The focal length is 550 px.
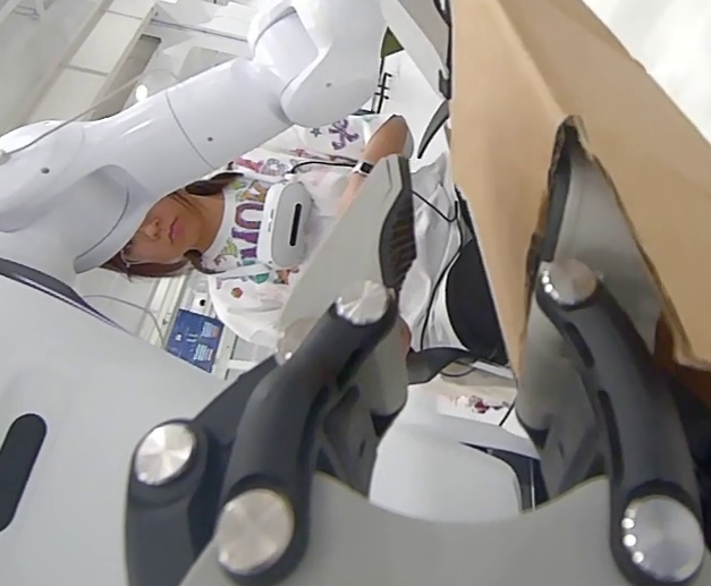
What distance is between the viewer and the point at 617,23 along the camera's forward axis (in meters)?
0.416

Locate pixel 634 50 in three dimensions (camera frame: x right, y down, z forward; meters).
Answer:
(0.228, -0.199, 0.387)

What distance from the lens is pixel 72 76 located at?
5219mm

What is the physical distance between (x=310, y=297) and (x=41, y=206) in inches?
19.70

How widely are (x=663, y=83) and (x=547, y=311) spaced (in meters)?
0.361

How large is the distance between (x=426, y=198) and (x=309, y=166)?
22.4 centimetres

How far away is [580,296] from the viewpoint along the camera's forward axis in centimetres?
7.9

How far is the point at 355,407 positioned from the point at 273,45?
1.471ft

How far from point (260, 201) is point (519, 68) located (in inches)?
37.35

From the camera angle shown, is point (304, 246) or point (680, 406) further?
point (304, 246)

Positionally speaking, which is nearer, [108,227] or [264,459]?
[264,459]

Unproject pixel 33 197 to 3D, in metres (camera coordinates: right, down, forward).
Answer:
(-0.272, -0.084, 0.511)

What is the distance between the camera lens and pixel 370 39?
42.2 cm

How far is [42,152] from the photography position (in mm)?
512

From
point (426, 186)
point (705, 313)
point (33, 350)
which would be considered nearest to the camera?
point (705, 313)

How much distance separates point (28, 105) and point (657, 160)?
596.9 centimetres

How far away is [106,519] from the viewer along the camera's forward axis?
0.435m

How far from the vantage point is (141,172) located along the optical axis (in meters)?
0.528

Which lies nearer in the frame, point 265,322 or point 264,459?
point 264,459

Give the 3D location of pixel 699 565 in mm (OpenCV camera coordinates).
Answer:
(35, 29, 56)

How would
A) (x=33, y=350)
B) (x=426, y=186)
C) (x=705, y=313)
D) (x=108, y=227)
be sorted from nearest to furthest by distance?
(x=705, y=313) → (x=33, y=350) → (x=108, y=227) → (x=426, y=186)

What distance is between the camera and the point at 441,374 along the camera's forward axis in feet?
3.127

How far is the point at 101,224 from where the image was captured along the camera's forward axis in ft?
1.807
